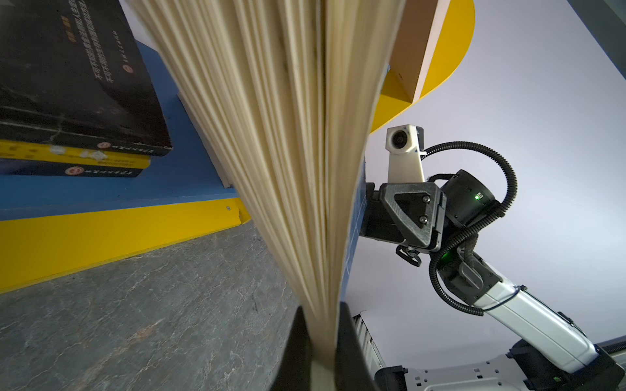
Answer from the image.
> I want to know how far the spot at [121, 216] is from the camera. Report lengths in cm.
Approx. 27.7 cm
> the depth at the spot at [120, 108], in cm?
Approx. 14.7 cm
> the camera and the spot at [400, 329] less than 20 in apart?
Nope
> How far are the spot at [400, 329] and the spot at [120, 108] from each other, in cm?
Approx. 84.2 cm
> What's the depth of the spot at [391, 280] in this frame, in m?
Approx. 0.719 m
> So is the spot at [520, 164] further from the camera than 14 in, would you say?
Yep
